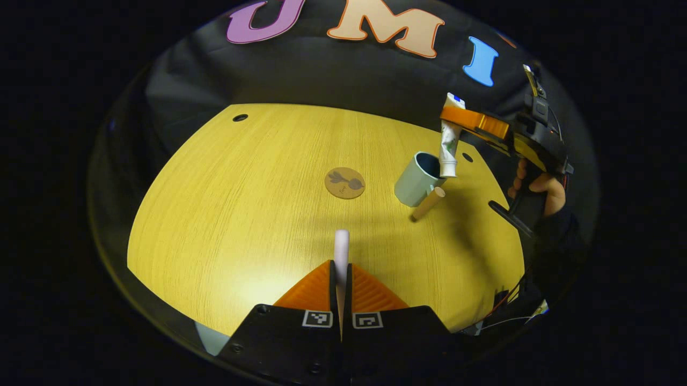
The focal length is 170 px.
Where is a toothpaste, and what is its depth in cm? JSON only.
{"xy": [452, 129], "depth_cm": 21.2}
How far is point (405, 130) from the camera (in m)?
0.589
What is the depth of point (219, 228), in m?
0.247
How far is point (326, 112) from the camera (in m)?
0.554
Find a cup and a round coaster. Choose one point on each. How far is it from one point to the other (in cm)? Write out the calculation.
Cup: pixel (418, 181), depth ≈ 29.8 cm
Round coaster: pixel (344, 183), depth ≈ 36.7 cm
Difference in the image plane ≈ 13.8 cm
Depth difference = 36.7 - 29.8 = 6.9 cm
Straight-line distance = √(difference in the image plane² + depth difference²) = √(13.8² + 6.9²) = 15.4 cm
